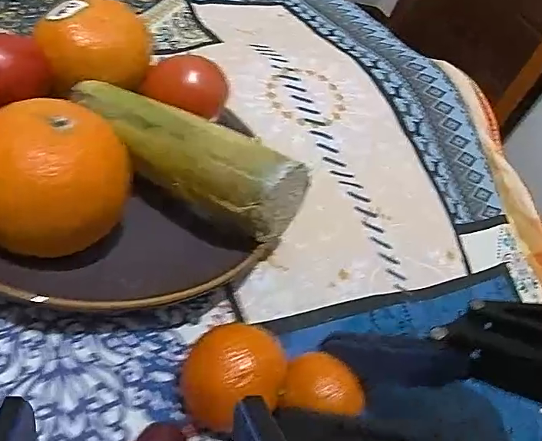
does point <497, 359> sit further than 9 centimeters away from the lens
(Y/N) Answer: Y.
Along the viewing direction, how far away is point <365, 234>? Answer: 26.2 centimeters.
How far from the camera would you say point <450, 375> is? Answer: 16.4 centimeters.
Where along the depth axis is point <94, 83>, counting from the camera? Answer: 21.1 centimeters.
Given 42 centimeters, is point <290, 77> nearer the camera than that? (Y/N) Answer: Y.
